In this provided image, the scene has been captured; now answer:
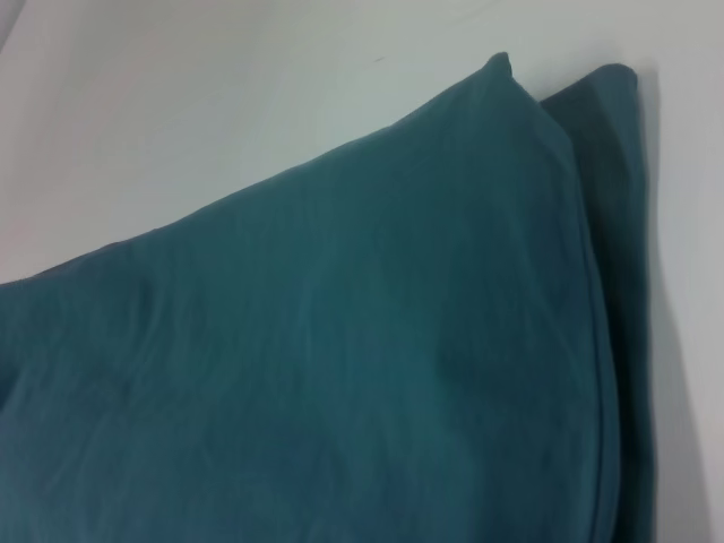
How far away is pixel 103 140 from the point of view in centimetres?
59.2

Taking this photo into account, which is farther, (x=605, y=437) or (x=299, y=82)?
(x=299, y=82)

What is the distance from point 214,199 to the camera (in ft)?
1.426

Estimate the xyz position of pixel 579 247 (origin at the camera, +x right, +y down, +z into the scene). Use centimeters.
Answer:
(7.7, -1.0, 25.0)

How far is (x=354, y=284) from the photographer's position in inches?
12.03

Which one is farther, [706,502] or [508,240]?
[508,240]

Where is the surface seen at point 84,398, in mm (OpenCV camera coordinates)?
(-165, 72, 402)

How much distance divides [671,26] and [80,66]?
629 millimetres

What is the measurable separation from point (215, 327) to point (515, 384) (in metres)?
0.180

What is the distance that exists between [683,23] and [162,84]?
422mm

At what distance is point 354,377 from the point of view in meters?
0.285

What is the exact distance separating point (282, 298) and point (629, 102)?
0.583 ft

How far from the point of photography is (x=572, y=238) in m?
0.252

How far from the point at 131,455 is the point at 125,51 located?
455mm

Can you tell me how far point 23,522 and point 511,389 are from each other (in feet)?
0.979

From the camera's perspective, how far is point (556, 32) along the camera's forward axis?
0.319 m

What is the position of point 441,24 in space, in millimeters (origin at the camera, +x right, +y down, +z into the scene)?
(40, -136, 375)

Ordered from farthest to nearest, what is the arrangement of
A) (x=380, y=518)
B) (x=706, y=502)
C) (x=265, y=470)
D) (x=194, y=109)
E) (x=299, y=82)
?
(x=194, y=109) > (x=299, y=82) > (x=265, y=470) > (x=380, y=518) > (x=706, y=502)

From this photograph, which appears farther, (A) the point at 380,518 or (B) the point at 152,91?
(B) the point at 152,91

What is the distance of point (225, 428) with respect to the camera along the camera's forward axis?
31.7 centimetres

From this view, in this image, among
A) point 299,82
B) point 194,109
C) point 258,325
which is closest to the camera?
point 258,325

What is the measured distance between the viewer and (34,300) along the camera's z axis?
19.86 inches

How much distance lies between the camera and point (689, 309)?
224 millimetres
